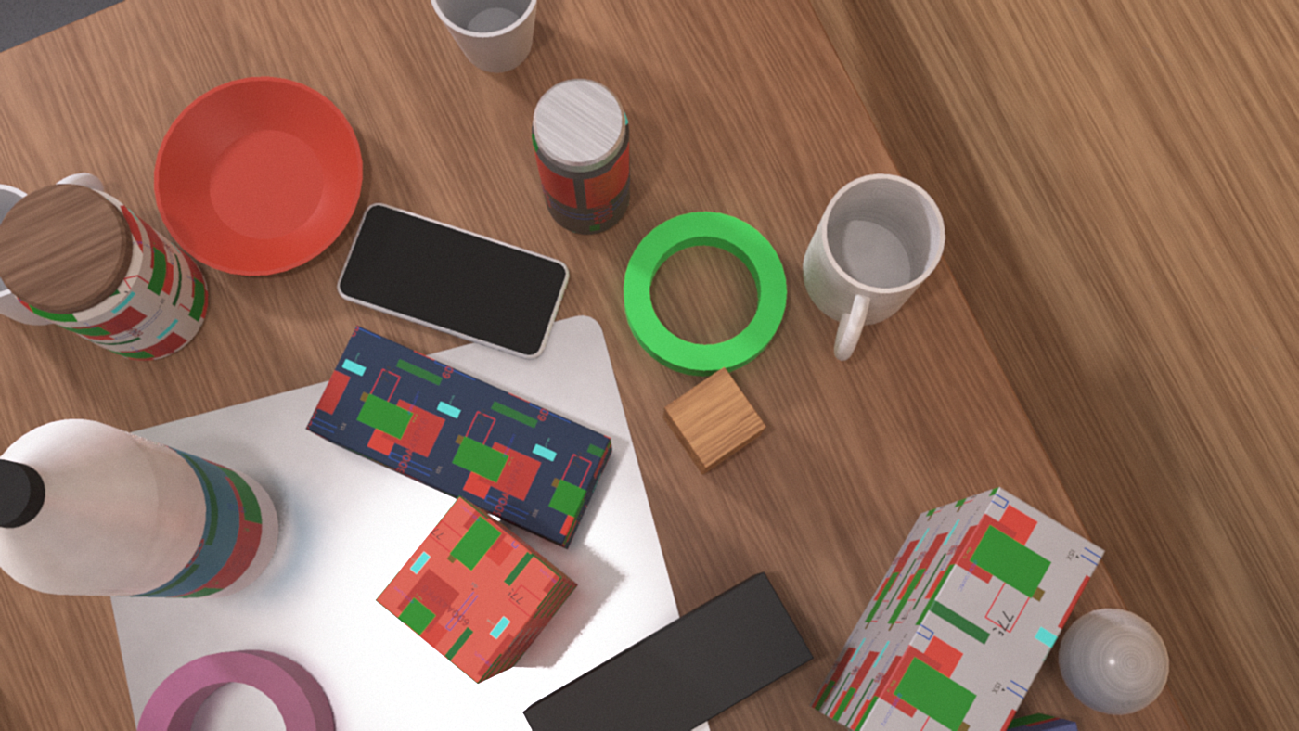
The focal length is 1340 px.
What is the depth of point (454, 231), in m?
0.934
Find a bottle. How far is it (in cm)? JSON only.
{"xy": [128, 517], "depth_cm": 65.9}
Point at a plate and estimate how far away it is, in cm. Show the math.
Location: (258, 175)
Opposite edges: (188, 105), (327, 245)
Apparent size = √((327 - 188)² + (245 - 105)²) = 197 px
Real size ≈ 14.1 cm
Depth = focal length · real size / apparent size = 1340 · 14.1 / 197 = 95.9 cm
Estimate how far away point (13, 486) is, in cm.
59.8
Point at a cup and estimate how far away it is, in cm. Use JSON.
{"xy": [490, 19], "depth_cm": 96.8}
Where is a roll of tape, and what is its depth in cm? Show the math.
Location: (721, 237)
Opposite edges: (667, 367), (740, 220)
Apparent size = √((740 - 667)² + (367 - 220)²) = 164 px
Real size ≈ 11.4 cm
Depth = focal length · real size / apparent size = 1340 · 11.4 / 164 = 93.1 cm
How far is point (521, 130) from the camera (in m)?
0.957
